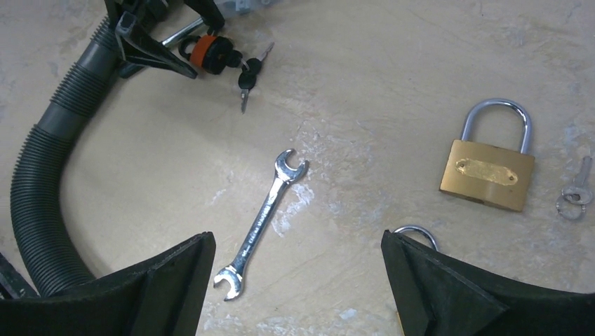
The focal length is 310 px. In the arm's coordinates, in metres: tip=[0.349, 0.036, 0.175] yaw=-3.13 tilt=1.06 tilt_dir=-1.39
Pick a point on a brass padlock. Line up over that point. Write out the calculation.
Brass padlock: at (487, 174)
Going straight down, the gripper lands at: (346, 257)
Offset right in the picture ≈ 0.131 m
Offset up in the picture ≈ 0.066 m
Picture right, in the arm's axes = (cos(yaw), sin(yaw)) = (cos(-3.13), sin(-3.13)) = (-1.000, -0.012)
Picture up, in the arm's axes = (-sin(yaw), cos(yaw)) = (0.012, -1.000)
Move = offset right × picture right + offset up × picture up = 0.131 × (-1.000, -0.012) + 0.066 × (0.012, -1.000) = (-0.130, -0.068) m
Goal = tip + move = (0.349, 0.036) + (-0.130, -0.068) = (0.219, -0.032) m
Length of the move = √((-0.130)² + (-0.068)²) = 0.147 m
Lined up already (within 0.02 m)? 0.147 ≥ 0.02, so no
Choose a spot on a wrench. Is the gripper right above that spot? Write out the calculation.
Wrench: at (263, 220)
Going straight down, the gripper lands at: (346, 257)
Offset right in the picture ≈ -0.086 m
Offset up in the picture ≈ 0.038 m
Picture right, in the arm's axes = (cos(yaw), sin(yaw)) = (cos(-3.13), sin(-3.13)) = (-1.000, -0.012)
Picture up, in the arm's axes = (-sin(yaw), cos(yaw)) = (0.012, -1.000)
Move = offset right × picture right + offset up × picture up = -0.086 × (-1.000, -0.012) + 0.038 × (0.012, -1.000) = (0.086, -0.037) m
Goal = tip + move = (0.349, 0.036) + (0.086, -0.037) = (0.435, -0.001) m
Length of the move = √(0.086² + (-0.037)²) = 0.094 m
Lined up (within 0.02 m)? 0.094 ≥ 0.02, so no
